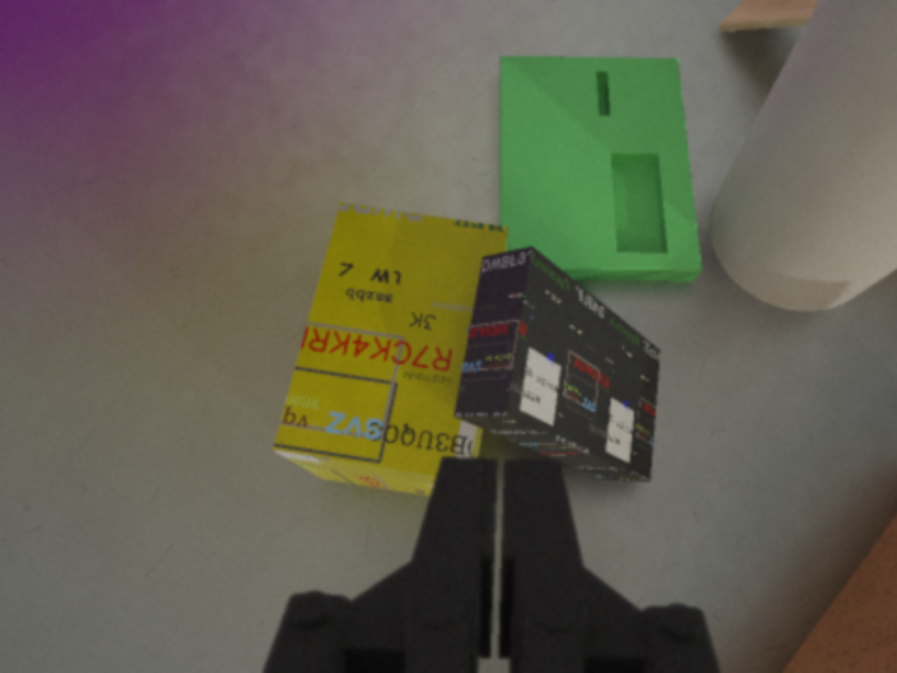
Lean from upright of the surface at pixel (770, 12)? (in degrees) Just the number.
51
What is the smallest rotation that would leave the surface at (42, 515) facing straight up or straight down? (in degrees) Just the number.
0
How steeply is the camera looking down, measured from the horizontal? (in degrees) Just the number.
70
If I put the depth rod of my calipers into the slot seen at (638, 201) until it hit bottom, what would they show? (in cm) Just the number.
0.9
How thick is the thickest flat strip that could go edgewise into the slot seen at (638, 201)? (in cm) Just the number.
2.4
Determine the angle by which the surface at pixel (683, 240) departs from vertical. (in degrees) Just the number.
90
